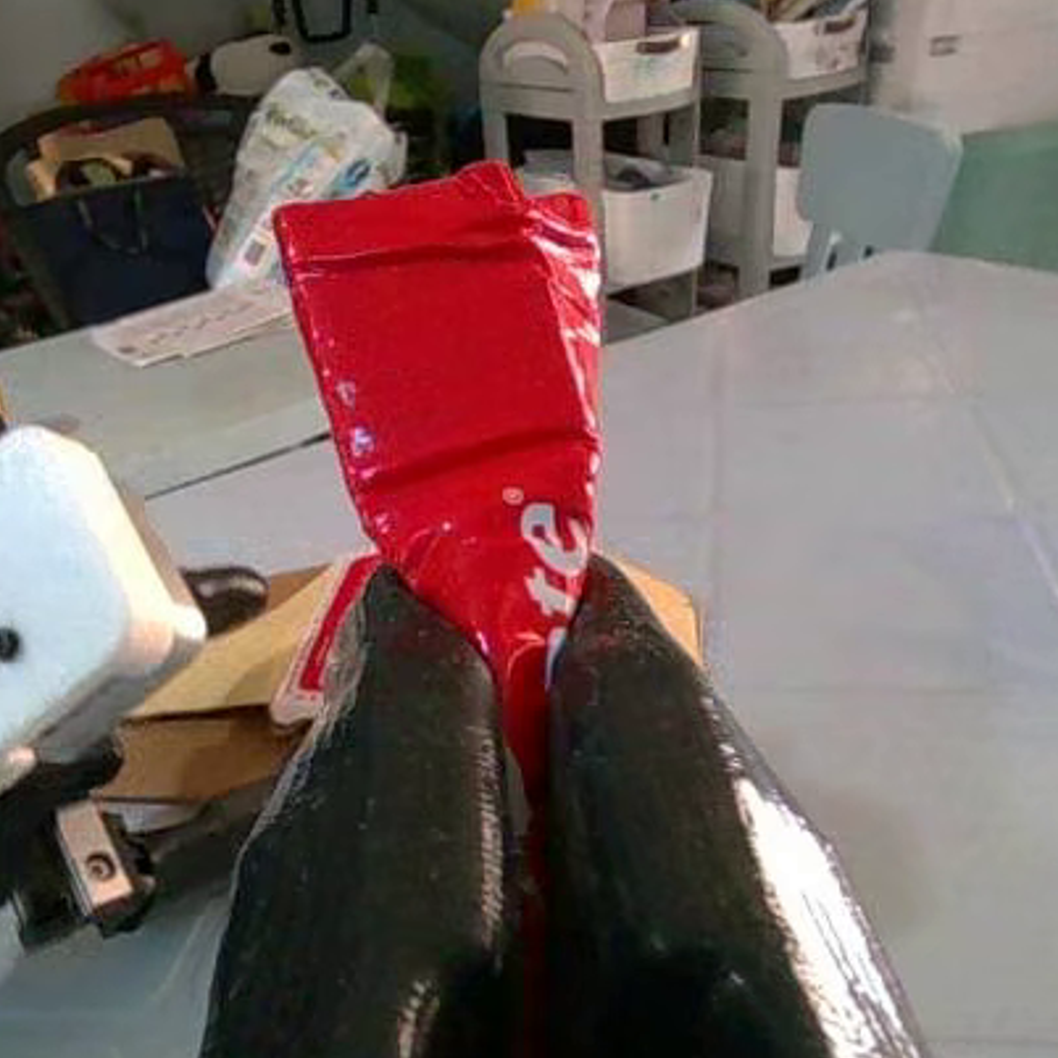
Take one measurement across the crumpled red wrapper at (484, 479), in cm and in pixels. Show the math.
True size: about 2.1 cm
Opposite edges: (356, 509), (600, 454)
Size in pixels = sqrt((600 - 356)^2 + (509 - 454)^2) = 250 px
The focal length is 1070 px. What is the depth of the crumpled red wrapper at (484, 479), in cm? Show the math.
Depth = focal length * true size / size in pixels = 1070 * 2.1 / 250 = 9.0 cm
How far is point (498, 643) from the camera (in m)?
0.076
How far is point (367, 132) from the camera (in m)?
1.650
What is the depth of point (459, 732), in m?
0.065
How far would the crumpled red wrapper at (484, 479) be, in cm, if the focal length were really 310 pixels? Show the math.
Depth = focal length * true size / size in pixels = 310 * 2.1 / 250 = 2.6 cm
